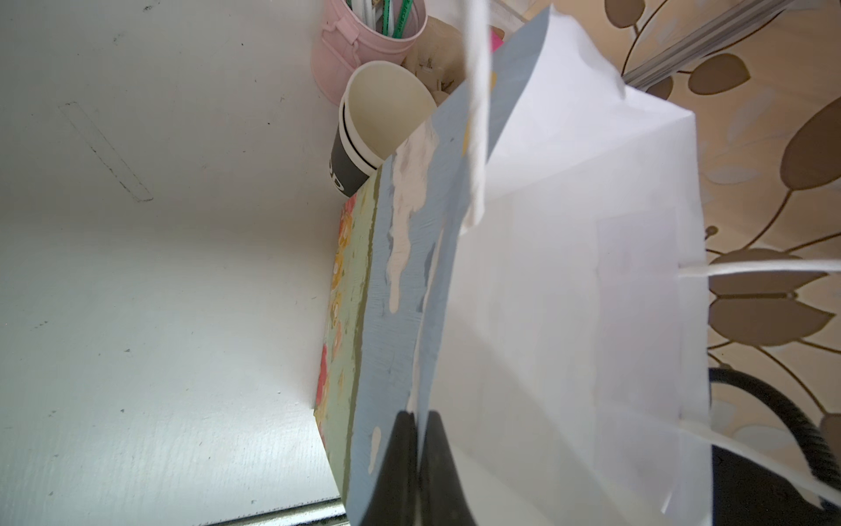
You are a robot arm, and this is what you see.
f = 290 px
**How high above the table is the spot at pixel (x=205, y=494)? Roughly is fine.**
0mm

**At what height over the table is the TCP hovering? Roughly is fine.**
243mm

